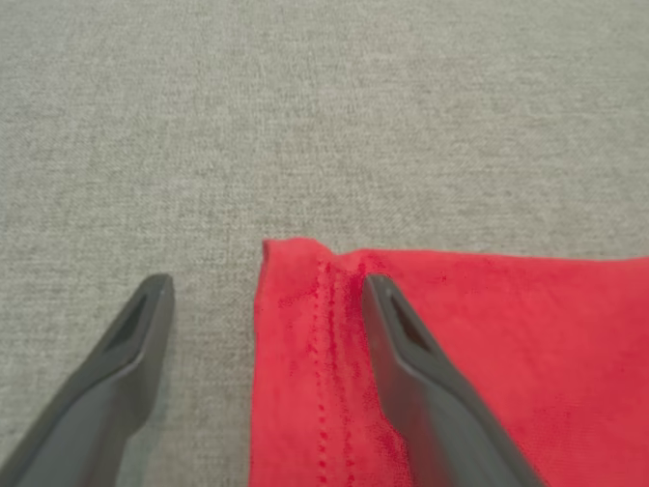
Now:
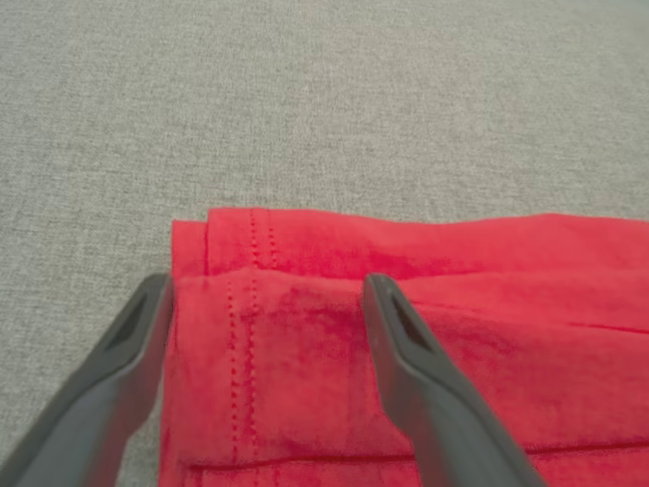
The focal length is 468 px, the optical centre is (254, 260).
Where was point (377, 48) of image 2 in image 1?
[530, 193]
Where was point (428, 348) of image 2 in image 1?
on the gripper
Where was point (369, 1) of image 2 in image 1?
[475, 64]
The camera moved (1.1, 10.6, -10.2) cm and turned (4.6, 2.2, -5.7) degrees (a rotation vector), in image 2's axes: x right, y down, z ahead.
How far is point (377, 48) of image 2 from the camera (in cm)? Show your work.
In image 1: (530, 193)
Lens distortion: small
Without the rotation = (530, 193) rotated by (-4.6, -2.2, 5.7) degrees = (508, 258)
Parallax in y = 258 - 48 = 210 px
Pixels from centre = 258 - 260 = -2 px
Depth = (focal length * move down - pixels from centre * move ahead) / parallax = (468 * 10.6 - (-2) * (-10.2)) / 210 = (4960.8 - 20.4) / 210 = 4940.4 / 210 = 23.5 cm
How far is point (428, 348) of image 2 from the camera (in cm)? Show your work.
In image 1: it moves with the camera, so can't triangulate
Estimated depth: about 8.3 cm
